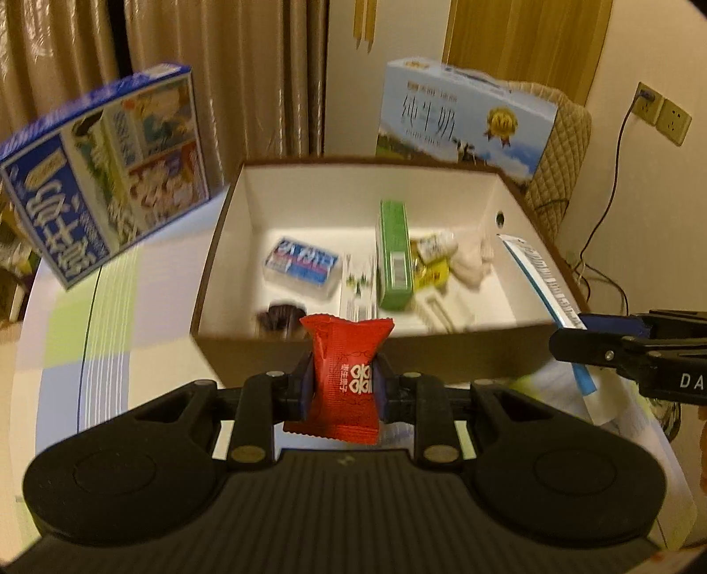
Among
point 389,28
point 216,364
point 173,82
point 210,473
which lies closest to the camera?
point 210,473

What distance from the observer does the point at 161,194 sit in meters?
0.41

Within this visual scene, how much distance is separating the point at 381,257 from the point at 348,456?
0.997 feet

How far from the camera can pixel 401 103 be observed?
1.540ft

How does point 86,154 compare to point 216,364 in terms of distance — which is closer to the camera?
point 216,364

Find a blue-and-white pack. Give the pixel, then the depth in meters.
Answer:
(302, 266), 0.369 meters

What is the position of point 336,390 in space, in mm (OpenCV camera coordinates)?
(-4, 48, 139)

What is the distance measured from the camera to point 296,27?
3.038ft

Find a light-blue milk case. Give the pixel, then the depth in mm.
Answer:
(463, 119), 427 mm

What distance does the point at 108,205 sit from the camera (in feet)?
1.14

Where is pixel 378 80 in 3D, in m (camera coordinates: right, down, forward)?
(0.089, -0.538, 0.766)

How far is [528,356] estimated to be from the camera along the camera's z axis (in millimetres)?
280

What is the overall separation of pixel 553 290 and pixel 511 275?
228 millimetres

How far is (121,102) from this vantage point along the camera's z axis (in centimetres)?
28.0

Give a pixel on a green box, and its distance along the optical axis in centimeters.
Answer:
(393, 256), 34.3 centimeters

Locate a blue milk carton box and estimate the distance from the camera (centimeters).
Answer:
[105, 176], 32.2 centimeters

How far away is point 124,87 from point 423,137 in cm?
44.7

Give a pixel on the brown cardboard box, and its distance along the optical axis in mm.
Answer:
[471,353], 253 mm

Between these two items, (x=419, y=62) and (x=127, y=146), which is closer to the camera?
(x=127, y=146)

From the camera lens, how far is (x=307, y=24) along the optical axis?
3.148ft

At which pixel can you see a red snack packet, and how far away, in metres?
(343,377), 0.140 metres

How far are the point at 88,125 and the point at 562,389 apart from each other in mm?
638

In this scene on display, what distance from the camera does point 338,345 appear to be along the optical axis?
146 millimetres
